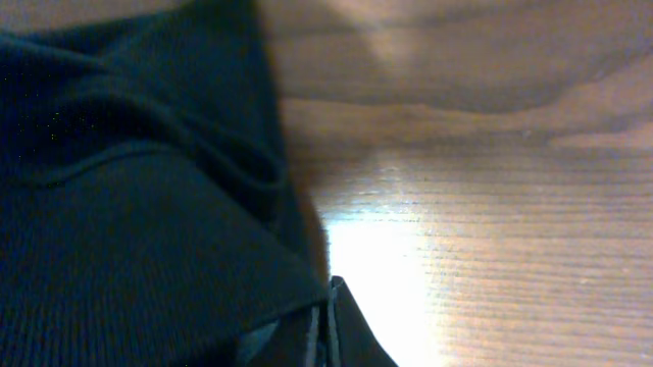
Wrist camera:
Depth reading at the point at x=504, y=58?
1) 0.07 m
2) 0.13 m
3) 0.04 m
2) 0.13 m

Identify the one closer to the camera: the point at x=112, y=228 or the point at x=212, y=33.
1) the point at x=212, y=33
2) the point at x=112, y=228
2) the point at x=112, y=228

From the camera, how far is the point at x=635, y=75?
1) 0.03 m
2) 0.06 m
3) 0.12 m
3) 0.12 m

What's the depth to the point at x=311, y=27?
1) 0.01 m
2) 0.07 m
3) 0.03 m
4) 0.14 m
4) 0.14 m

Not the pixel distance, the real one: how far is the point at x=504, y=58 from the point at x=212, y=33?
1) 0.19 m
2) 0.12 m
2) 0.12 m

Say how far the point at x=112, y=228 is from the point at x=449, y=282.
1) 0.06 m
2) 0.14 m
2) 0.14 m

Give me the depth of the point at x=449, y=282.
1) 0.15 m
2) 0.05 m
3) 0.08 m
1) 0.15 m

